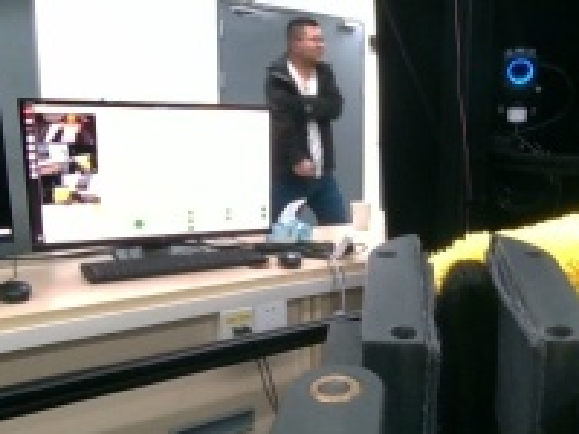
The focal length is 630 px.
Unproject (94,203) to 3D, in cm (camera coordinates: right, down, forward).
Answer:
(-47.5, -2.9, 166.7)

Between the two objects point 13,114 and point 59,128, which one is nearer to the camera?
point 59,128

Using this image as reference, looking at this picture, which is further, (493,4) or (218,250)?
(218,250)

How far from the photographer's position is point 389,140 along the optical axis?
4.384ft

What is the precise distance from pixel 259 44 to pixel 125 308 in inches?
153.10

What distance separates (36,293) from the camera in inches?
55.51

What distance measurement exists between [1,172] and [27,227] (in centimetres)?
14.2

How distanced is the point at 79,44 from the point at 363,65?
7.354 ft

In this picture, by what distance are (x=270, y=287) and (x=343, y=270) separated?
0.221 meters

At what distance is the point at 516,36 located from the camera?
4.382 ft

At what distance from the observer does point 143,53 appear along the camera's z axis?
4407 millimetres

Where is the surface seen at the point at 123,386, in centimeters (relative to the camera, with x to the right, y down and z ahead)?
(-25.9, 27.1, 103.8)

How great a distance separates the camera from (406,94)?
132.4 centimetres

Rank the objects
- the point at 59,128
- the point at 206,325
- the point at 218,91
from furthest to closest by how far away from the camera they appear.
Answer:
the point at 218,91
the point at 59,128
the point at 206,325

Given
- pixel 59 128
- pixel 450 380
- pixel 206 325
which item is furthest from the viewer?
pixel 59 128

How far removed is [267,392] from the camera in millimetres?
1576

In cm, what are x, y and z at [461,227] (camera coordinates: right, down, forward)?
(38.2, 2.2, 134.9)

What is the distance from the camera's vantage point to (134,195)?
66.93 inches

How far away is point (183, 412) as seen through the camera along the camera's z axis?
1476 mm

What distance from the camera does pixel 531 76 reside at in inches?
51.21

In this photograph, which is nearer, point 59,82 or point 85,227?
point 85,227

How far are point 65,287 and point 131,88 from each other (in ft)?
10.286

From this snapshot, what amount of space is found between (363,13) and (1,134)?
13.876 feet
